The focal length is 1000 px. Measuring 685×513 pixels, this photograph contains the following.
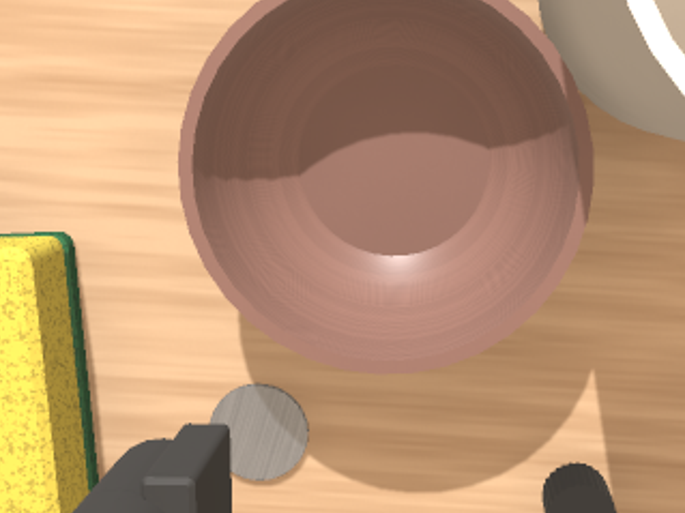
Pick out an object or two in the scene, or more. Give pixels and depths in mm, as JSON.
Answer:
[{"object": "coin", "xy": [263, 430], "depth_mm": 253}, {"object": "cap", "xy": [578, 507], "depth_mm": 235}, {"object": "bowl", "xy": [385, 166], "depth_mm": 236}]

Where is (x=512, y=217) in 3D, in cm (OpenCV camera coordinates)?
(3.9, -0.9, 22.9)

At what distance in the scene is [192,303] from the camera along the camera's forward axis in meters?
0.252

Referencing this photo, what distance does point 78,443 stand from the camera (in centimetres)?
24.9

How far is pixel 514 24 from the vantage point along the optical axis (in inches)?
7.90

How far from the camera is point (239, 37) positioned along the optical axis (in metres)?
0.207

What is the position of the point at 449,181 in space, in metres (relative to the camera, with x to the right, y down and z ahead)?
(0.026, -0.018, 0.235)

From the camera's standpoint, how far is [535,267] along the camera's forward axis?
0.216 metres

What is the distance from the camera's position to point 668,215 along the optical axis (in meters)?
0.234

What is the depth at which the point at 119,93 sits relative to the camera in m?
0.245

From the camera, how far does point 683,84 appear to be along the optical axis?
0.396ft
